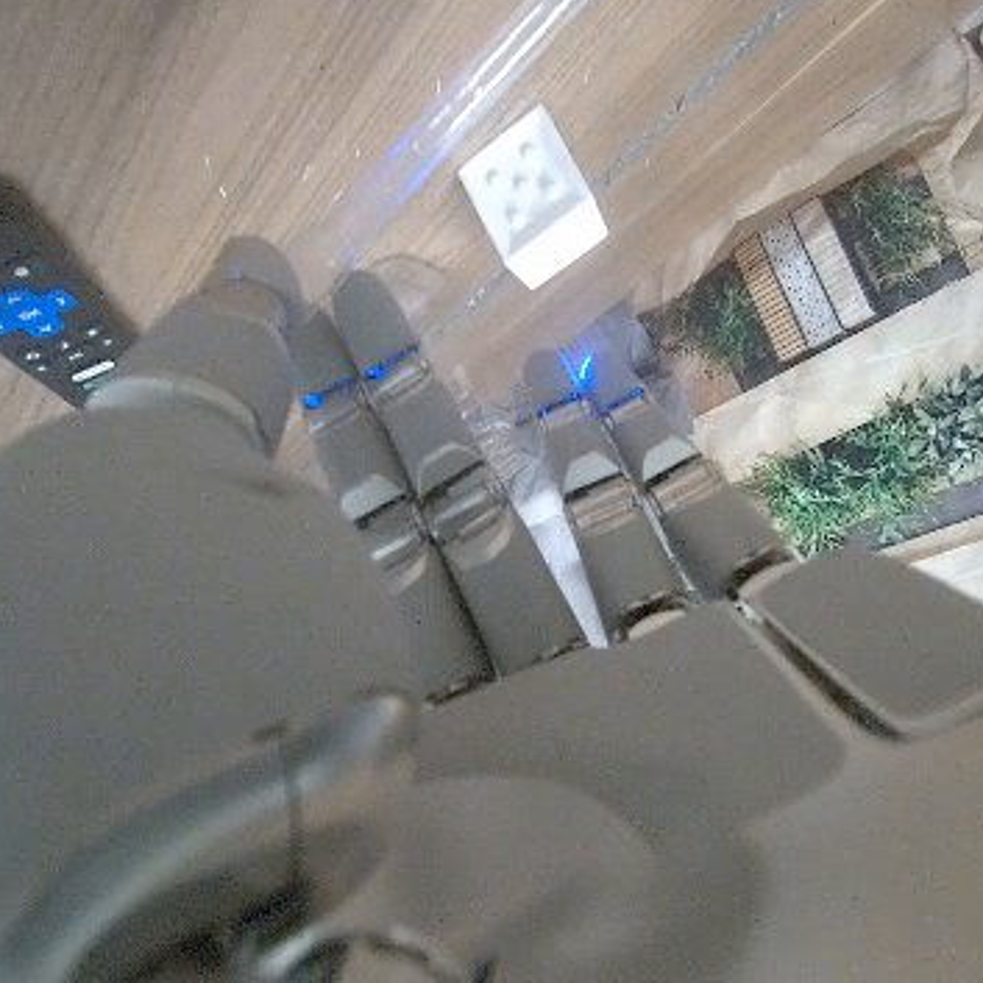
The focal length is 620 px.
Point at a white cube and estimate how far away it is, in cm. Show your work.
Location: (533, 196)
Endpoints: (485, 226), (580, 173)
Apparent size = √((580 - 485)² + (226 - 173)²) = 109 px
Real size ≈ 5.2 cm
Depth = focal length × real size / apparent size = 620 × 5.2 / 109 = 29.6 cm
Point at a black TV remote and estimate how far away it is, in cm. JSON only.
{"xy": [6, 296], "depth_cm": 20.8}
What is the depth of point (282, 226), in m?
0.284
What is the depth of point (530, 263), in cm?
33.1
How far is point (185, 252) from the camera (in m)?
0.264
